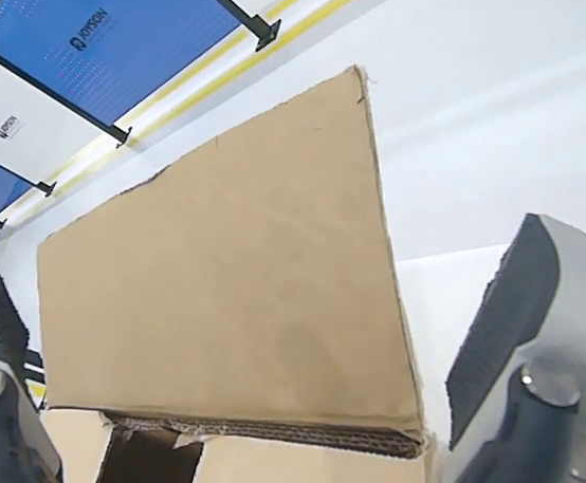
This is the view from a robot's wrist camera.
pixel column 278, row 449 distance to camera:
0.19 m
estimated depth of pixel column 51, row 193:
2.96 m
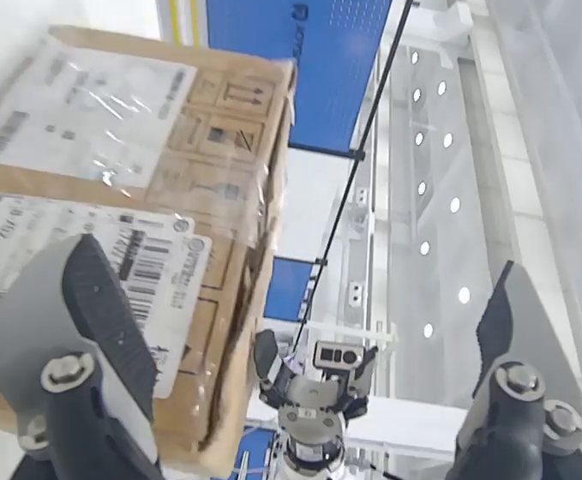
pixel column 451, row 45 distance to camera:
7.09 m
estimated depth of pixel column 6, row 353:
0.08 m
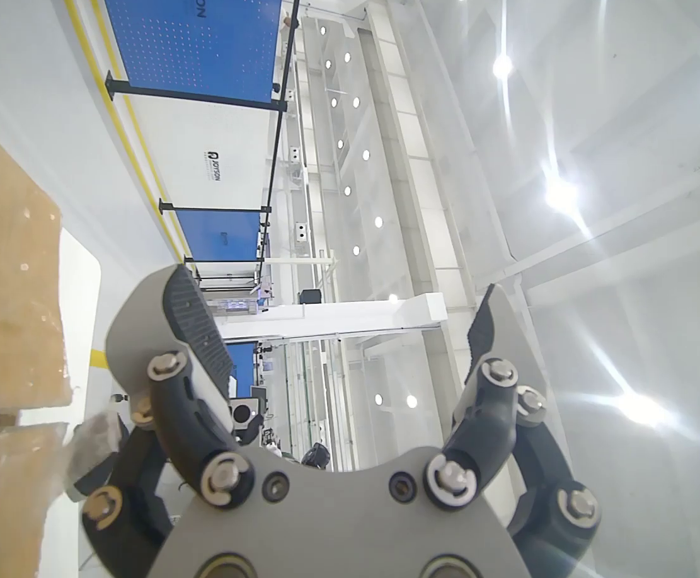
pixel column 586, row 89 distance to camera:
3.24 m
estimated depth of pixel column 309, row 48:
7.13 m
